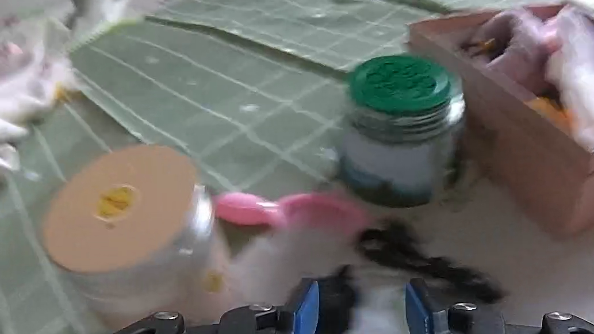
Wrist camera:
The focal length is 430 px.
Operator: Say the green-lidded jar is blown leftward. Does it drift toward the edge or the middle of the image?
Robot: the middle
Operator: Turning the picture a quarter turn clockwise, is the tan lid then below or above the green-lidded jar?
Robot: above
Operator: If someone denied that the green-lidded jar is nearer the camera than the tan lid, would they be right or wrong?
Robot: right
